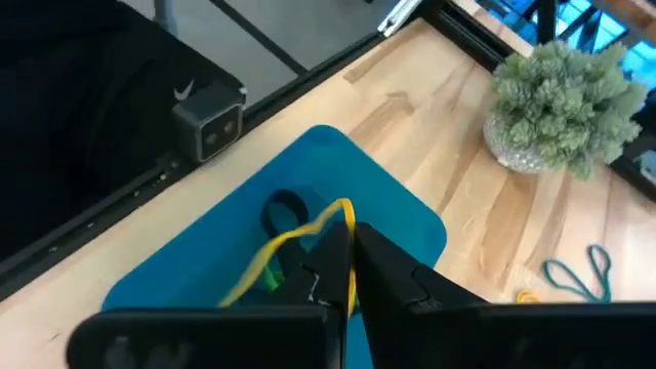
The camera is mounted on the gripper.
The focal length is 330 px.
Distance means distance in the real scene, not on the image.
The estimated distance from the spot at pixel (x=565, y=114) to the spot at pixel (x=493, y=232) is 130 mm.
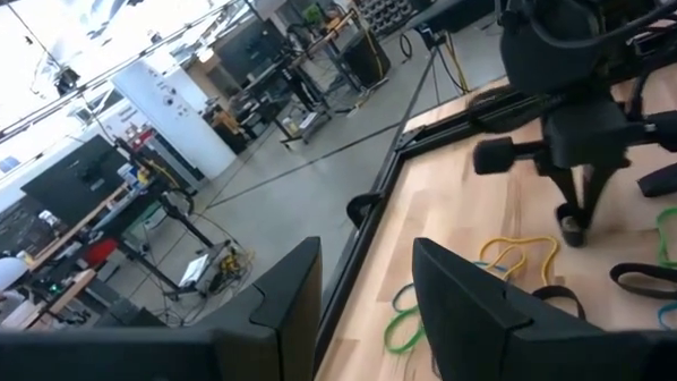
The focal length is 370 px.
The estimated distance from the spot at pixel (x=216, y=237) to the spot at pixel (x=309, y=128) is 1936 mm.
